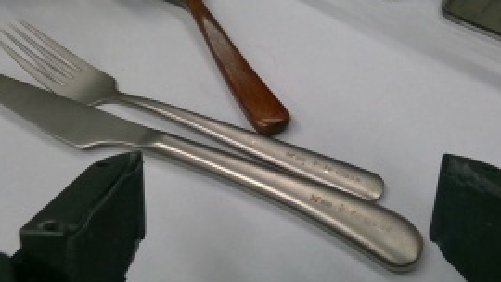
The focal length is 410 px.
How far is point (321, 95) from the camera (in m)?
0.18
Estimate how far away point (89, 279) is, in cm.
6.7
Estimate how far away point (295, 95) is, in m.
0.18
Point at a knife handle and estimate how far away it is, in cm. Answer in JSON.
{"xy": [368, 225], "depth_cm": 13.5}
